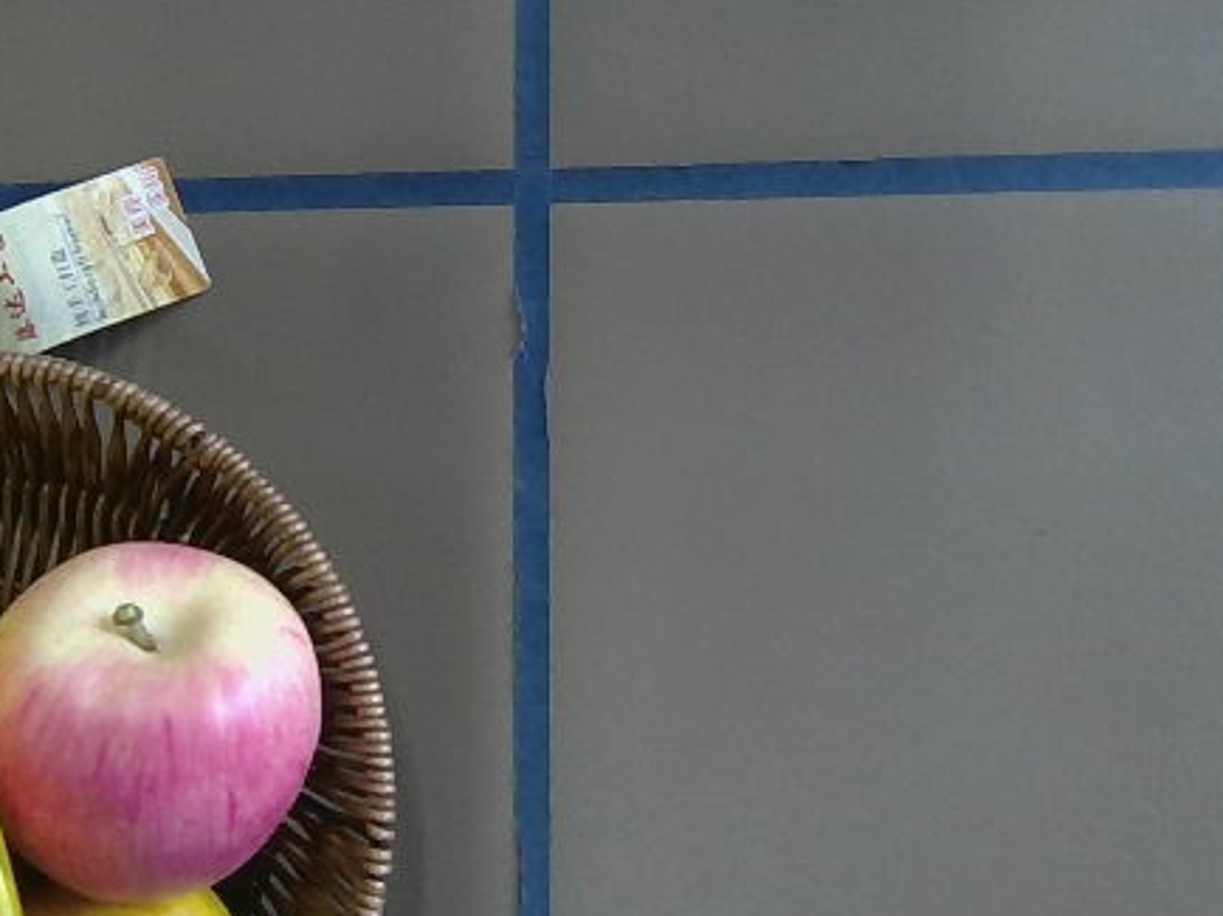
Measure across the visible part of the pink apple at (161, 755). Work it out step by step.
Physical size: about 8.3 cm
Edge pixels: (109, 545), (194, 886)
Size in the image = sqrt((194 - 109)^2 + (886 - 545)^2) = 351 px
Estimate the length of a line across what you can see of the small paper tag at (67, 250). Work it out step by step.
Physical size: about 4.2 cm
Edge pixels: (47, 194), (97, 329)
Size in the image = sqrt((97 - 47)^2 + (329 - 194)^2) = 144 px
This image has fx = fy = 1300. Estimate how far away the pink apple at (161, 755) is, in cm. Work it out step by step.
Distance from the camera = focal length * physical size / size in the image = 1300 * 8.3 / 351 = 30.7 cm
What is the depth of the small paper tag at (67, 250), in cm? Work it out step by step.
Distance from the camera = focal length * physical size / size in the image = 1300 * 4.2 / 144 = 37.9 cm
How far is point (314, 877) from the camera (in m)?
0.34
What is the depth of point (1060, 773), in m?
0.35
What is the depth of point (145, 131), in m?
0.39
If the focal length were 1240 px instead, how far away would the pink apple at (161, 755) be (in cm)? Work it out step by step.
Distance from the camera = focal length * physical size / size in the image = 1240 * 8.3 / 351 = 29.3 cm
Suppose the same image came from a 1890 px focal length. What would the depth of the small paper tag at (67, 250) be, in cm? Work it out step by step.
Distance from the camera = focal length * physical size / size in the image = 1890 * 4.2 / 144 = 55.1 cm
